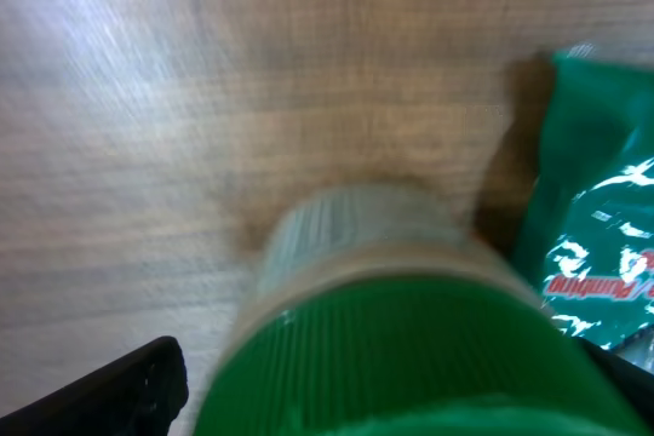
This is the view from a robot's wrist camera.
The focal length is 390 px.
Centering the claw on the glossy green crinkled packet at (x=637, y=254) means moving it 8 cm right and 1 cm up.
Ignoring sideways offset, the glossy green crinkled packet at (x=637, y=254) is ahead of the fingertips along the tool axis by 2 cm.
